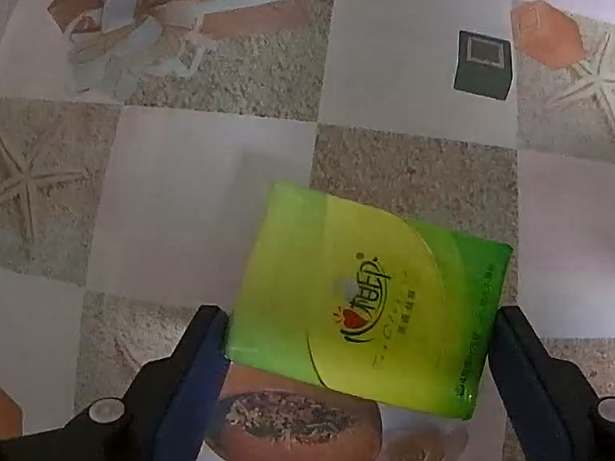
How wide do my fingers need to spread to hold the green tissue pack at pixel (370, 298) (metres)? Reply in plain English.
The green tissue pack at pixel (370, 298): about 0.062 metres.
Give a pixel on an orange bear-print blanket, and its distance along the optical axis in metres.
I can't tell, because I don't see any orange bear-print blanket.
